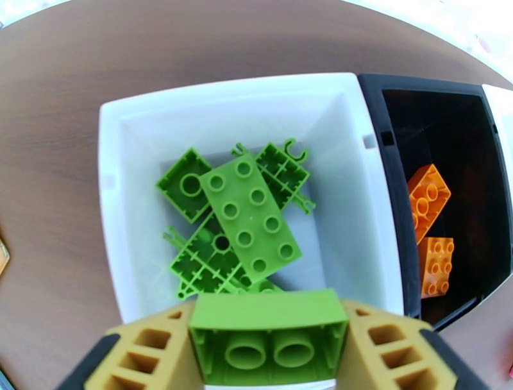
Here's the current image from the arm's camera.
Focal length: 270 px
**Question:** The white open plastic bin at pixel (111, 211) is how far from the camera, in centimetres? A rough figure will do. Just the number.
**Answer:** 9

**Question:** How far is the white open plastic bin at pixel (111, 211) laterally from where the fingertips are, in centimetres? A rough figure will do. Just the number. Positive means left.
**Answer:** 6

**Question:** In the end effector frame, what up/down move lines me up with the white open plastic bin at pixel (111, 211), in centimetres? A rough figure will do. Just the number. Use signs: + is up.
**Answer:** 4

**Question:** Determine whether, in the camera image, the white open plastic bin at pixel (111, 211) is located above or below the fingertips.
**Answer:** above

